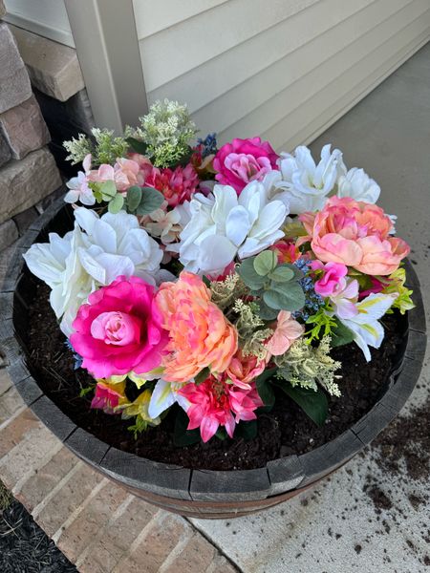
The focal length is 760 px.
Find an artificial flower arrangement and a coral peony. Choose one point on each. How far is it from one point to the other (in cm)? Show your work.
Artificial flower arrangement: at (216, 275), depth ≈ 105.9 cm
Coral peony: at (193, 329), depth ≈ 91.6 cm
Gap across the image ≈ 7.3 cm
Depth gap = 105.9 - 91.6 = 14.3 cm
Straight-line distance = √(gap across the image² + depth gap²) = √(7.3² + 14.3²) = 16.1 cm
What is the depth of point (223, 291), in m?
1.016
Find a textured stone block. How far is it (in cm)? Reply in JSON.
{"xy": [50, 65], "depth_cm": 131.7}
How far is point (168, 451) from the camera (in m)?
1.134
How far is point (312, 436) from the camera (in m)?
1.154
